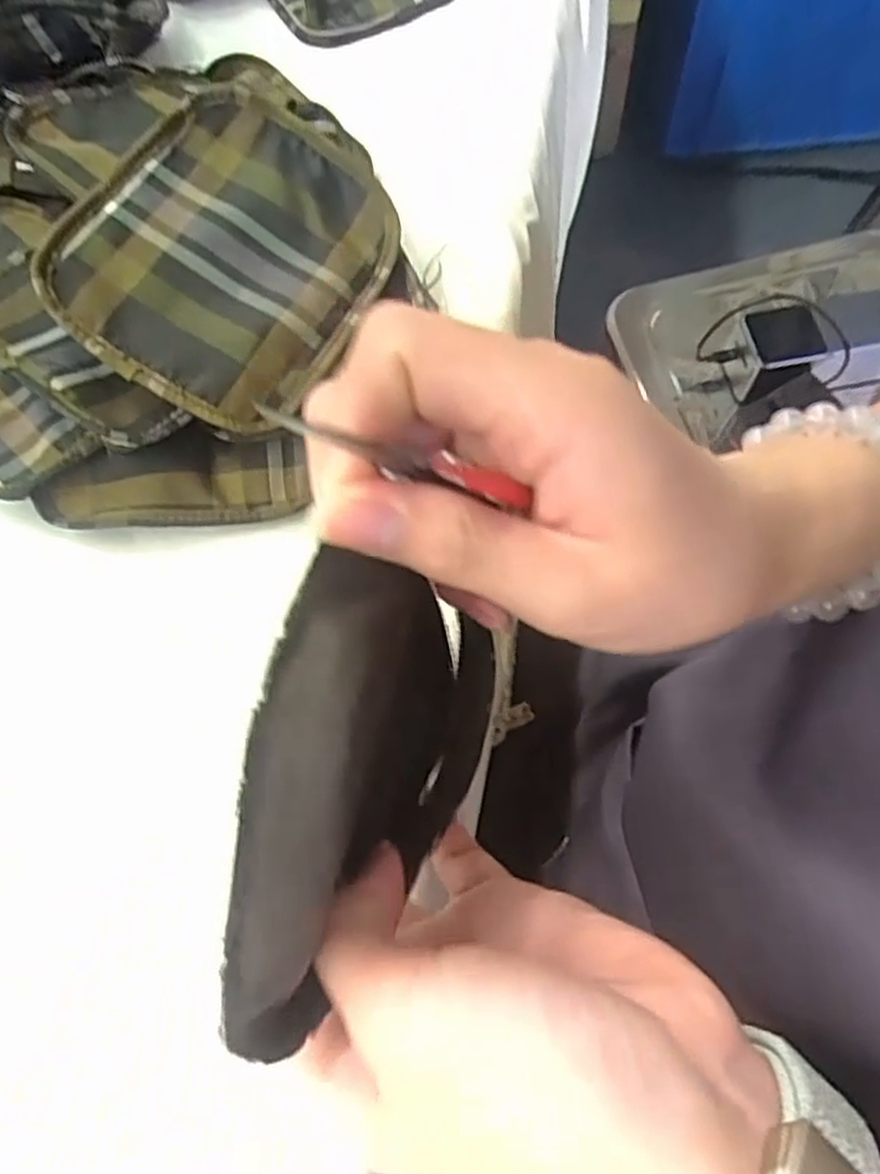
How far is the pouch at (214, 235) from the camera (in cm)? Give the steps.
Edges: (342, 131), (127, 380)
Real span: about 14.2 cm
Span in the image = sqrt((342 - 127)^2 + (380 - 131)^2) = 329 px
Focal length: about 760 px
Distance = focal length * real span / span in the image = 760 * 14.2 / 329 = 32.8 cm
